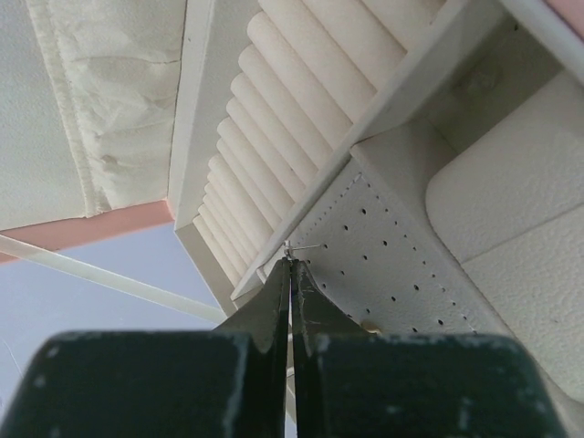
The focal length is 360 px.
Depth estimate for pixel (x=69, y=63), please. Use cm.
About 13.1 centimeters.
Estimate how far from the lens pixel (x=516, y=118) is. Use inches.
Close to 3.0 inches.
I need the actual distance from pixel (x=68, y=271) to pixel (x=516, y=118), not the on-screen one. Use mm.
The distance is about 237 millimeters.
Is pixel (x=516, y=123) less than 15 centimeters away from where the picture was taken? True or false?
true
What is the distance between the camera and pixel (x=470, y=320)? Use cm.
9.5 centimeters.
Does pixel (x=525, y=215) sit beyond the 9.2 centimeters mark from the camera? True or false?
false
